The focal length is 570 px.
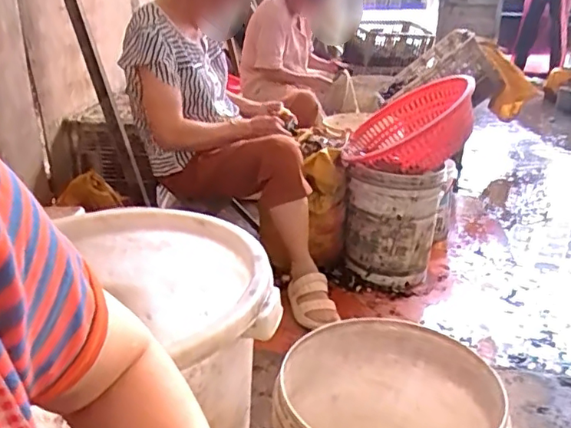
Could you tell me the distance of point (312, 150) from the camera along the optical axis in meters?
1.79

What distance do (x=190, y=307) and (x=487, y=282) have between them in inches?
43.72

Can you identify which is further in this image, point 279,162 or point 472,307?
point 472,307

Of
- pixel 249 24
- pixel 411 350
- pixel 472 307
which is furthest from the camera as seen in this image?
pixel 249 24

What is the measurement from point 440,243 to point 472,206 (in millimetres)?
452

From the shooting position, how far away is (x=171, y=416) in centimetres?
41.2

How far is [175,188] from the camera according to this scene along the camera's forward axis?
5.938ft

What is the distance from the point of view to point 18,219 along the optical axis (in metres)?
0.30

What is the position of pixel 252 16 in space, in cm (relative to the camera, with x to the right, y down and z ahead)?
(-15.5, -94.1, 270.9)

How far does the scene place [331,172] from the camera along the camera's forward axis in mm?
1733

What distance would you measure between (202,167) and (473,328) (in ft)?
2.95

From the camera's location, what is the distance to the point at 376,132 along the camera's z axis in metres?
2.00

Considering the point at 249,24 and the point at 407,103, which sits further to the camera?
the point at 249,24

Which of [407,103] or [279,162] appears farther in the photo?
[407,103]

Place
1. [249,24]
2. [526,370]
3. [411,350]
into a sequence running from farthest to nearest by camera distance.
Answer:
1. [249,24]
2. [526,370]
3. [411,350]

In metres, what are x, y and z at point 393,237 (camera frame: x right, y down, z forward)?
(0.317, 0.069, 1.674)

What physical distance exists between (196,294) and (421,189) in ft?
2.81

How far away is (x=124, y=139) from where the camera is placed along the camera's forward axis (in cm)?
190.3

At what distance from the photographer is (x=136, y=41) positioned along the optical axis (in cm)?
155.4

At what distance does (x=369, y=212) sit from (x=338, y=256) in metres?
0.20

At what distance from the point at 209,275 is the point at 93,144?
1.19m

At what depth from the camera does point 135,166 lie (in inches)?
76.36

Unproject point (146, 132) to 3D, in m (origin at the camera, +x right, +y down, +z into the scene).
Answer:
(-0.419, -0.247, 1.719)
